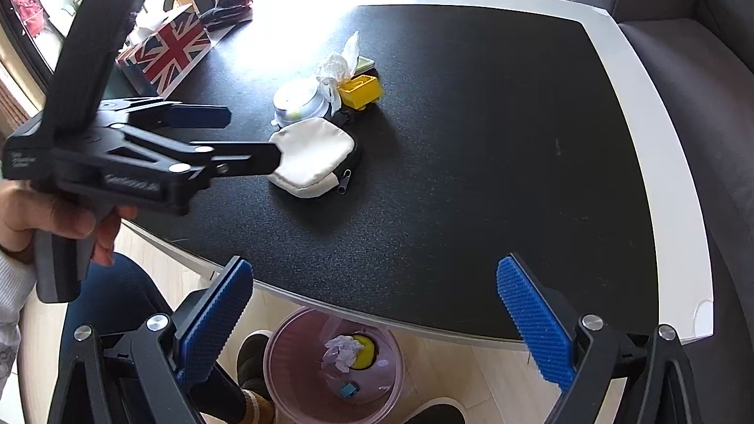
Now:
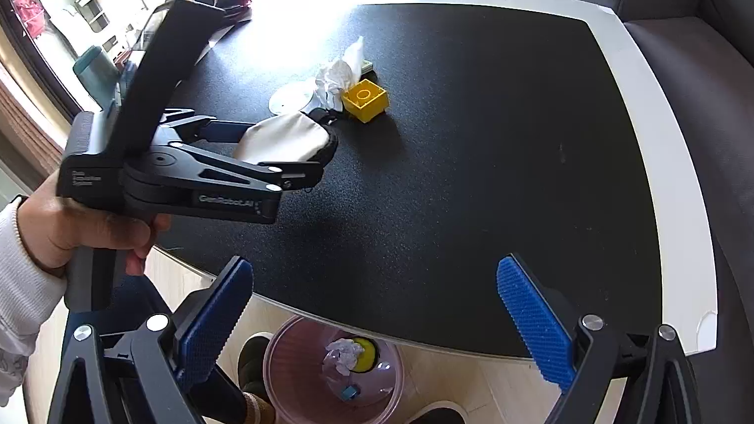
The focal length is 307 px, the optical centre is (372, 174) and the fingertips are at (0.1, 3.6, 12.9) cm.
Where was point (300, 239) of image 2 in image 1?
[304, 228]
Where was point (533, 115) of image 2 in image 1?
[530, 112]
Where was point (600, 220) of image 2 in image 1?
[596, 213]
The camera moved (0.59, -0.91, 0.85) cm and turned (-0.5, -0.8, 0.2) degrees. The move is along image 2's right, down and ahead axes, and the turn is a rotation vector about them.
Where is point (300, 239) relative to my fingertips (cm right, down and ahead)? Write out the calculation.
In image 1: (304, 228)
Lens distortion: too large to triangulate
Depth ≈ 22.8 cm
Right of the camera ≈ -5.5 cm
Down from the camera ≈ 5.0 cm
Offset = (right, down, depth) − fingertips = (-5.5, 5.0, 22.8) − (0.1, 3.6, 12.9) = (-5.6, 1.4, 9.9) cm
Between the fingers? no
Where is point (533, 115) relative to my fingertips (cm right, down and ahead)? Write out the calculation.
In image 1: (530, 112)
Lens distortion: too large to triangulate
Depth ≈ 25.7 cm
Right of the camera ≈ 15.2 cm
Down from the camera ≈ -5.6 cm
Offset = (right, down, depth) − fingertips = (15.2, -5.6, 25.7) − (0.1, 3.6, 12.9) = (15.1, -9.2, 12.8) cm
Between the fingers? no
